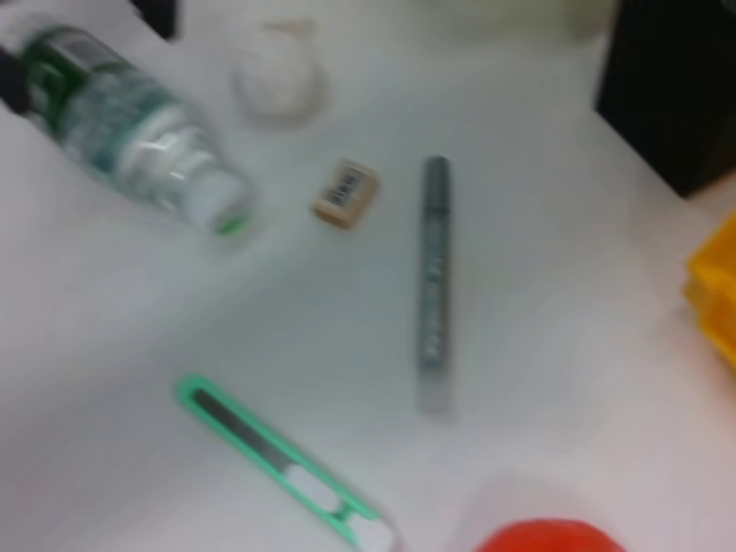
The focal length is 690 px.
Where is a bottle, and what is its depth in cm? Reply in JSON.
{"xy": [119, 123], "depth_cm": 34.4}
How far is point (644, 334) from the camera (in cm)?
31.1
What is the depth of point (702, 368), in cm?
30.2
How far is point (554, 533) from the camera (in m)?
0.266
